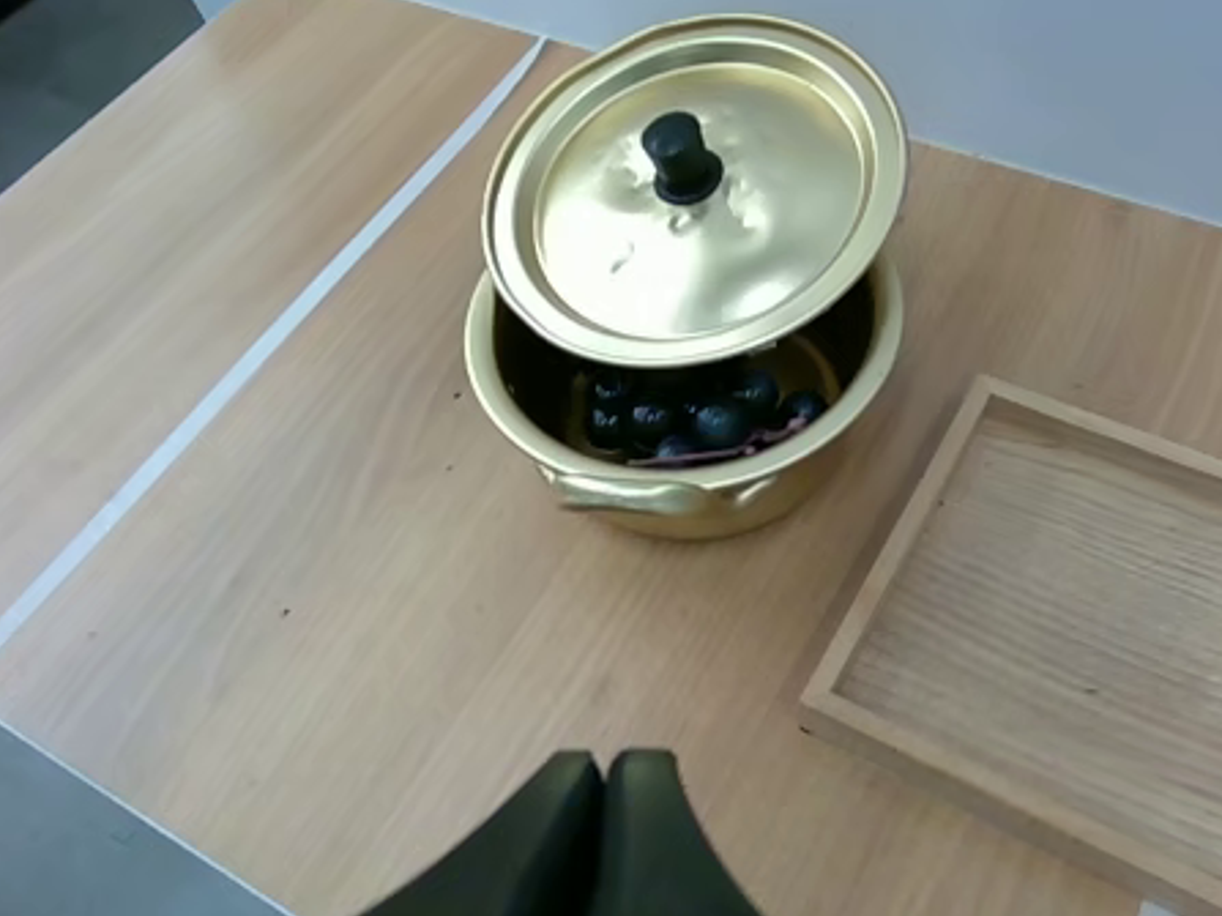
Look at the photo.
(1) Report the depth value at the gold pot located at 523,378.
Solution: 415 millimeters
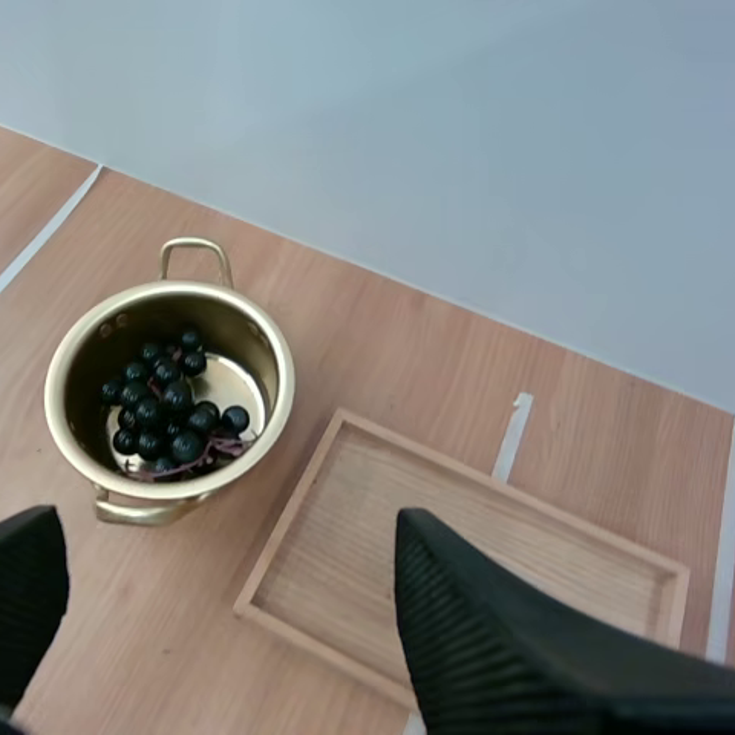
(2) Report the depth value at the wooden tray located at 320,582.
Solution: 397 millimeters
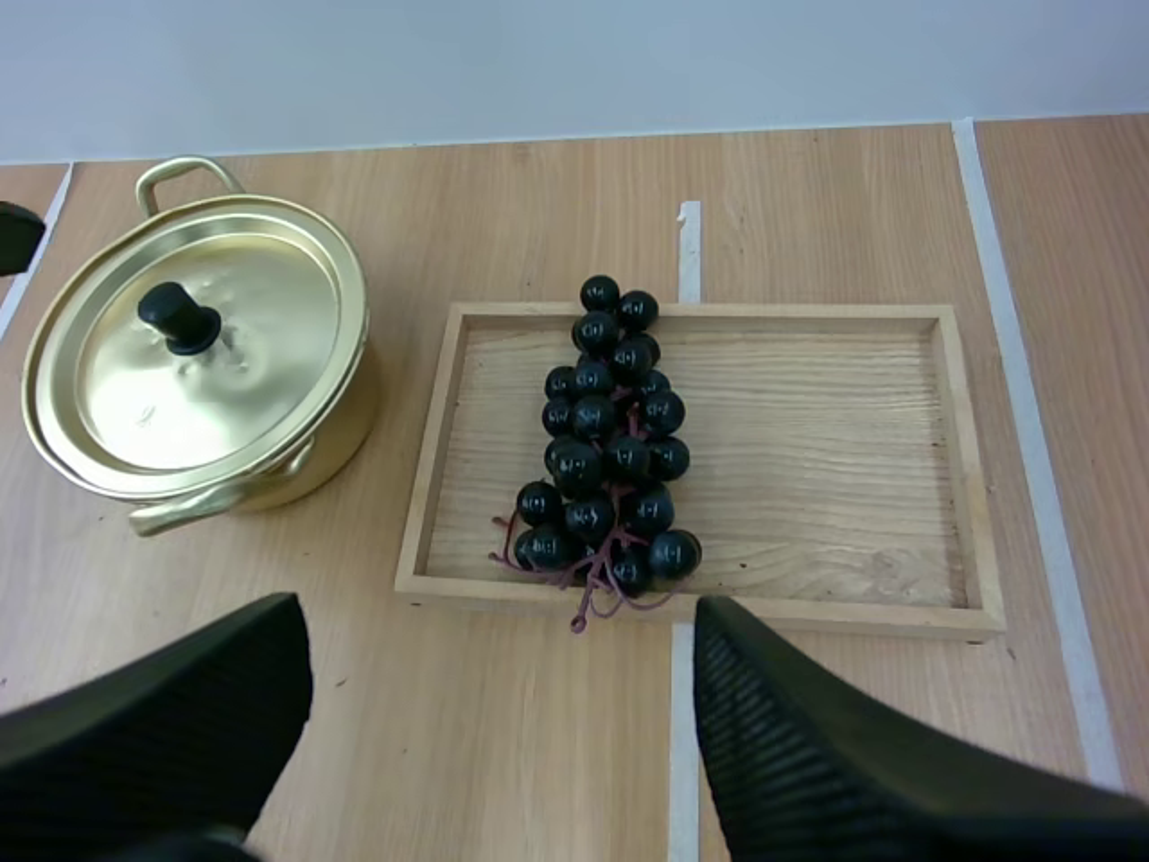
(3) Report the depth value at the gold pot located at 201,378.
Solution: 320 millimeters
